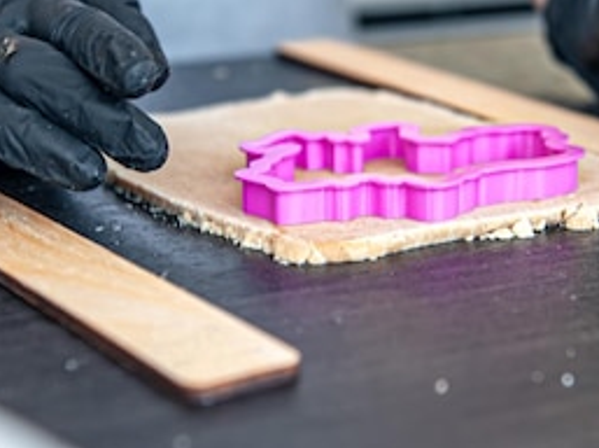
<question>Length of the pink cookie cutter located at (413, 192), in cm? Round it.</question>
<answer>12 centimetres</answer>
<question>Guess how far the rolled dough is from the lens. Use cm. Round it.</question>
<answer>81 centimetres</answer>
